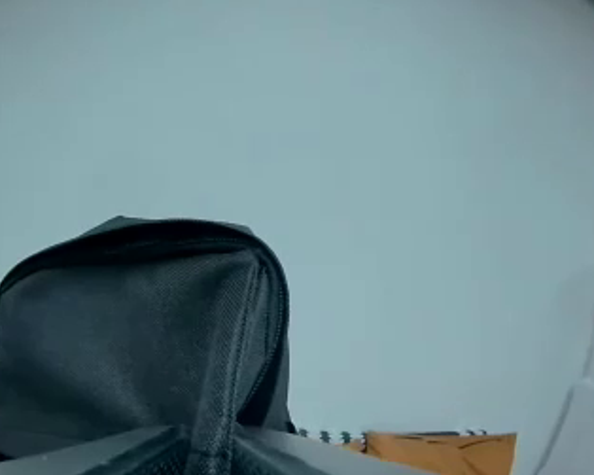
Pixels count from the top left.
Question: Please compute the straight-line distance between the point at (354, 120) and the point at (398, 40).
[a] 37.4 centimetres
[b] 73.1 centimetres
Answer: a

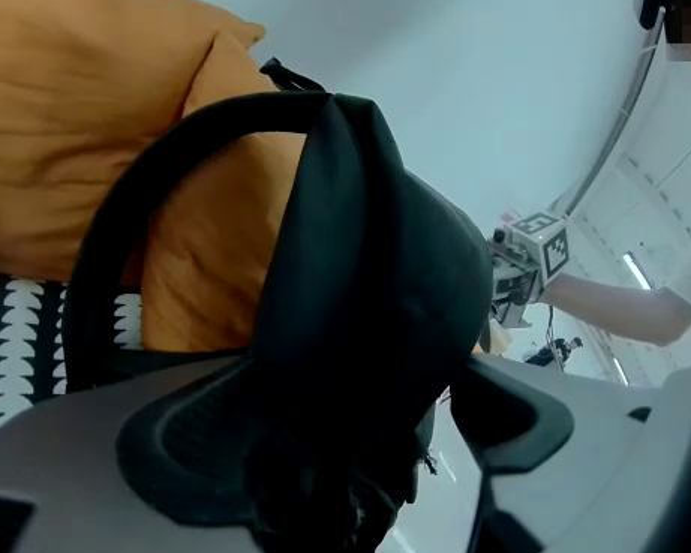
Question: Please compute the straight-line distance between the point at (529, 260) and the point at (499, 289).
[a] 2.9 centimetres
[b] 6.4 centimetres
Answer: b

